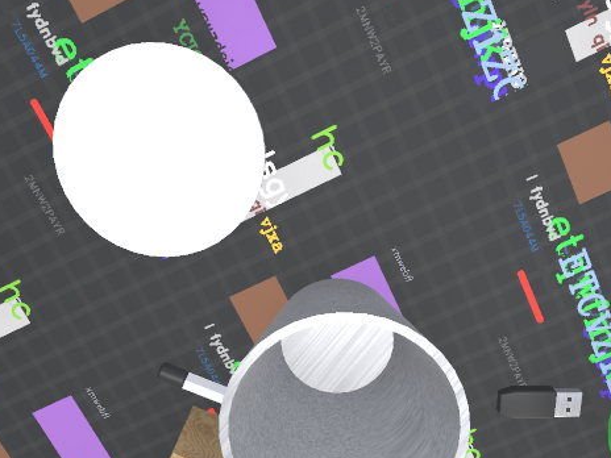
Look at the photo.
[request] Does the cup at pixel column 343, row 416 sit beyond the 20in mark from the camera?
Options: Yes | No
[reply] No
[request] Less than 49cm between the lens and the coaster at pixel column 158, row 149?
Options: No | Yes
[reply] Yes
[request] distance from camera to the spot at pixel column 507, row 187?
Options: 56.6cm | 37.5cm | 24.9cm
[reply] 24.9cm
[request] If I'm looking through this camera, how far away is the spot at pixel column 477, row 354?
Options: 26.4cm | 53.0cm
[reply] 26.4cm
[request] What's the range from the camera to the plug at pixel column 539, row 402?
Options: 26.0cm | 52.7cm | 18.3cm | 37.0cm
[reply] 26.0cm
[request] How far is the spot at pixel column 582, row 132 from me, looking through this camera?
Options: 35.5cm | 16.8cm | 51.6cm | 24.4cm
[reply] 24.4cm
